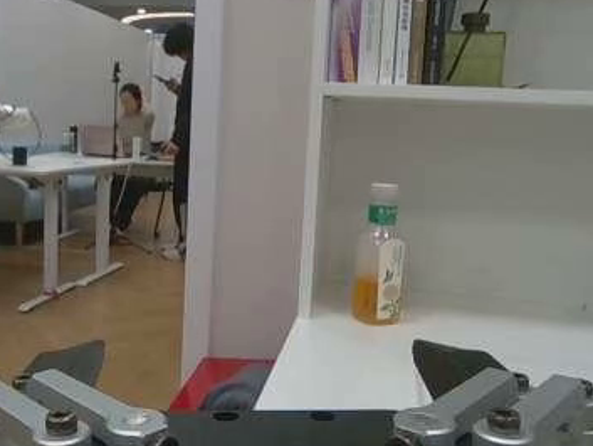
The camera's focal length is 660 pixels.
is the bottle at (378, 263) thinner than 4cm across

nope

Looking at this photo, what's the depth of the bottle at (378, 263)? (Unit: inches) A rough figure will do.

37

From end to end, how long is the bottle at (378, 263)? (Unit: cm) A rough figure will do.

20

